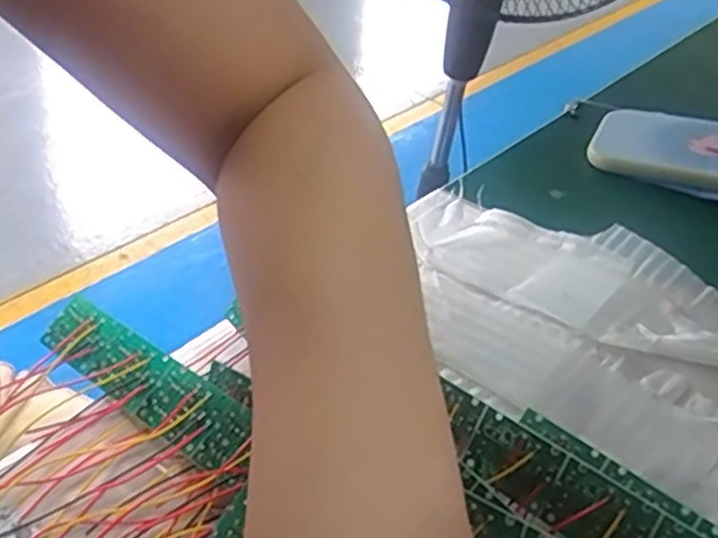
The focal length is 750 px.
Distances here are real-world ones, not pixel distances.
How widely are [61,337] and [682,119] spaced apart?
0.427 metres

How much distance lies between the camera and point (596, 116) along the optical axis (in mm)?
542

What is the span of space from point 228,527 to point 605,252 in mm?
249

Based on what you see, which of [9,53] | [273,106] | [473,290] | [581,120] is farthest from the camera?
[9,53]

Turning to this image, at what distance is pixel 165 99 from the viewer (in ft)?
1.029

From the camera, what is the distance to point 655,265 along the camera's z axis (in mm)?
379

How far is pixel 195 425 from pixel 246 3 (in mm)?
163

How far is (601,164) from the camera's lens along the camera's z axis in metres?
0.490

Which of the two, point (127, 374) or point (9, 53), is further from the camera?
point (9, 53)

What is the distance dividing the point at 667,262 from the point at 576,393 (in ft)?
0.338

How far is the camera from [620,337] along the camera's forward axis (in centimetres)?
34.6

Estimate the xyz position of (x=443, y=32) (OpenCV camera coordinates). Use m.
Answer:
(0.105, -0.293, 0.926)

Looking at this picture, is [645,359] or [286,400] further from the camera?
[645,359]

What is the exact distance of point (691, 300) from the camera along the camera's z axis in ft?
1.191

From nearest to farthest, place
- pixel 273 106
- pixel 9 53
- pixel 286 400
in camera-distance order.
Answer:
pixel 286 400
pixel 273 106
pixel 9 53

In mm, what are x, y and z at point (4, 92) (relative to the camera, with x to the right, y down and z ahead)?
(-916, -457, 1981)

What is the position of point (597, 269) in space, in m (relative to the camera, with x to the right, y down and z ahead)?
(0.125, 0.000, 0.387)

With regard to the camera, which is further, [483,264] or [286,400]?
[483,264]

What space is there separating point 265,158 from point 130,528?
0.141m

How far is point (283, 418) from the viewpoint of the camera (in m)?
0.198

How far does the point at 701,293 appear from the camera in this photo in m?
0.367

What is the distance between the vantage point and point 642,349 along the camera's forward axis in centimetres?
34.4
